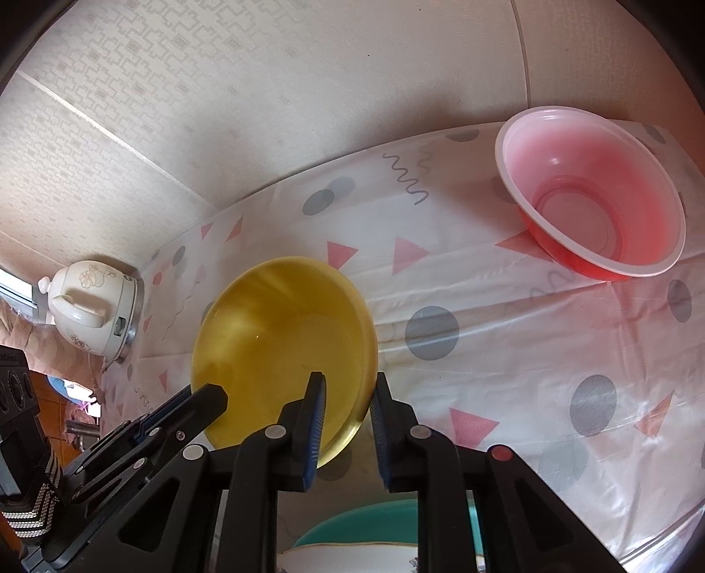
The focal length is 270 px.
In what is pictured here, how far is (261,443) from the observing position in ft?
0.236

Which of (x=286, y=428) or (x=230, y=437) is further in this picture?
(x=230, y=437)

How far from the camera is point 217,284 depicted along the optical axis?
249mm

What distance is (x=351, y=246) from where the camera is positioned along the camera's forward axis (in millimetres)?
188

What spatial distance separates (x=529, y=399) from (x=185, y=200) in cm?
39.0

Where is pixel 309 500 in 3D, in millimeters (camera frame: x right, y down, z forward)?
(-24, 123, 140)

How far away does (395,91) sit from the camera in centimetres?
18.3

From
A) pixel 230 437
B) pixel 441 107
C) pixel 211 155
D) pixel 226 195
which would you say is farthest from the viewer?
pixel 226 195

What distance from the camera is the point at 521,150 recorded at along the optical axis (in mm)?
105

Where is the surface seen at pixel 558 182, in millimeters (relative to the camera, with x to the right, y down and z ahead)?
(139, -83, 123)

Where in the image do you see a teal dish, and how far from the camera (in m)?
[365, 521], 0.115 m

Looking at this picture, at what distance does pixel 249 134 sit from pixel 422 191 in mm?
178

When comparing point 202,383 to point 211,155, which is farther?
point 211,155

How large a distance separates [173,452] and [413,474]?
0.108 metres

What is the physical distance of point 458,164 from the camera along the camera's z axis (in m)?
0.171

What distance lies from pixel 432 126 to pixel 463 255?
16.6 cm

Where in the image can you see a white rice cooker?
[94,315]

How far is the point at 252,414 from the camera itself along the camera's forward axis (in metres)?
0.151

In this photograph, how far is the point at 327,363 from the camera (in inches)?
6.01

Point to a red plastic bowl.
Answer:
[595, 198]
